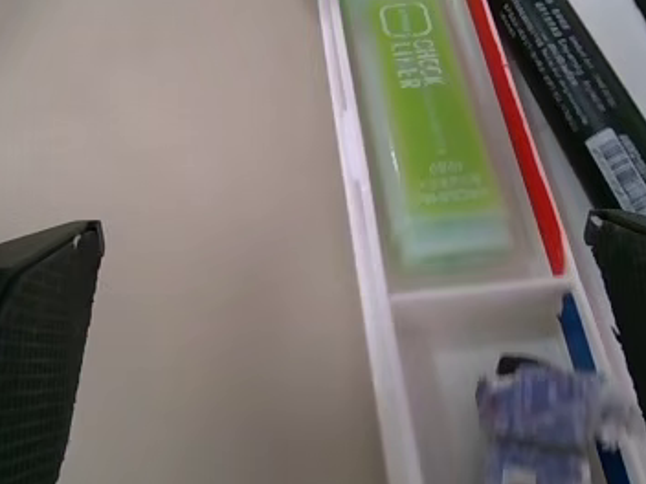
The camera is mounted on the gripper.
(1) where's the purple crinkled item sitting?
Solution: in the white tray's lower compartment
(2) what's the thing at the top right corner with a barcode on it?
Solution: a black package with pale printed text
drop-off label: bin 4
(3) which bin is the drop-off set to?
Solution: The drop-off is set to bin 4.
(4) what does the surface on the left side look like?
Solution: It's a plain, smooth beige surface.
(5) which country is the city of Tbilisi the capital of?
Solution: Tbilisi is the capital of Georgia.
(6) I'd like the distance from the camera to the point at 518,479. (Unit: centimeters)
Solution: 13.6 centimetres
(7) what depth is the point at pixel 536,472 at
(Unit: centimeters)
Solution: 13.6 centimetres
